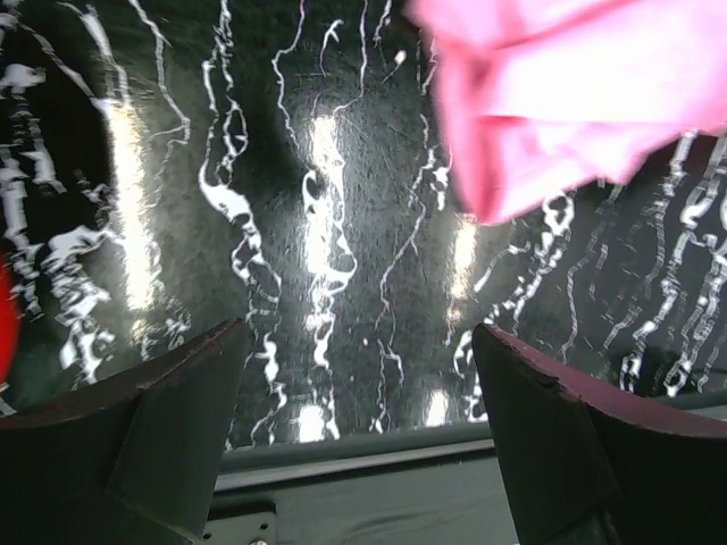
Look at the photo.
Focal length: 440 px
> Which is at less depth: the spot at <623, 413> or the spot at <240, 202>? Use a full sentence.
Looking at the spot at <623, 413> and the spot at <240, 202>, the camera sits closer to the spot at <623, 413>.
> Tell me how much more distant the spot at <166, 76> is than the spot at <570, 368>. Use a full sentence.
Along the optical axis, the spot at <166, 76> is offset behind the spot at <570, 368> by 10.7 cm.
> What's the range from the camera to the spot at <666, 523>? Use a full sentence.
Looking through the camera, the spot at <666, 523> is about 6.3 cm away.
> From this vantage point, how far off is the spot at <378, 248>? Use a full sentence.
From the lens, the spot at <378, 248> is about 27.7 cm away.
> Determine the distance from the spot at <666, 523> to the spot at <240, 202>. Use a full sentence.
The spot at <666, 523> and the spot at <240, 202> sit about 22.5 cm from each other.
